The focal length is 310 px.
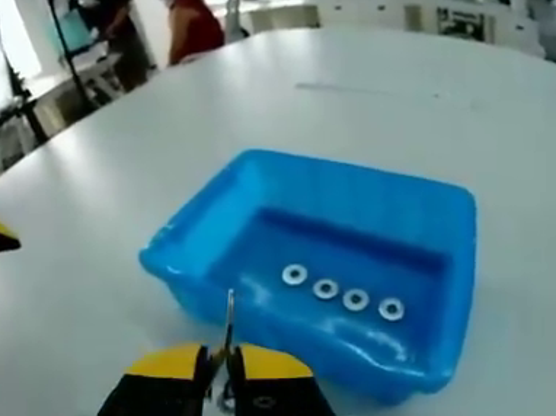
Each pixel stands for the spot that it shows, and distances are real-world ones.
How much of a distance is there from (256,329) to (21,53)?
177.28 inches

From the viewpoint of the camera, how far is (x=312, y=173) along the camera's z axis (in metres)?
0.213

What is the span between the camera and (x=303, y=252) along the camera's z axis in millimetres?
215

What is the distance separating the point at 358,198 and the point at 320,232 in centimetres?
3.9

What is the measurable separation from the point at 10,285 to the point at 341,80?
0.550m

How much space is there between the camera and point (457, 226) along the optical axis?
162 millimetres

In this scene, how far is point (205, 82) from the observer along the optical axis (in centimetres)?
61.0

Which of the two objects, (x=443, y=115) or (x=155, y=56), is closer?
(x=443, y=115)

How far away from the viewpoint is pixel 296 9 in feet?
9.221

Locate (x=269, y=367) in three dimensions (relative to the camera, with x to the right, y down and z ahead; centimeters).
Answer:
(-0.1, 5.1, 9.0)

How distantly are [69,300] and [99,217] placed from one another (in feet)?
0.362

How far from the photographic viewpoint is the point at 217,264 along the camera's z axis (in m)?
0.214

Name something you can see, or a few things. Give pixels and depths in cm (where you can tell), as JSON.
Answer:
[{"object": "tweezers", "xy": [229, 322]}, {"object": "blue container", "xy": [187, 258], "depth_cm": 19.0}]

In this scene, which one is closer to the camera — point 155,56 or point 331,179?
point 331,179

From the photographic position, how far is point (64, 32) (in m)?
1.273

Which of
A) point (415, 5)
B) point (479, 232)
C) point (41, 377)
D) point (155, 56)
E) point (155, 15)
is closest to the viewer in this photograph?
point (41, 377)

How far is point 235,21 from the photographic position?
165.8cm

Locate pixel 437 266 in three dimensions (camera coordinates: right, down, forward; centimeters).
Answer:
(10.7, 3.9, 18.3)
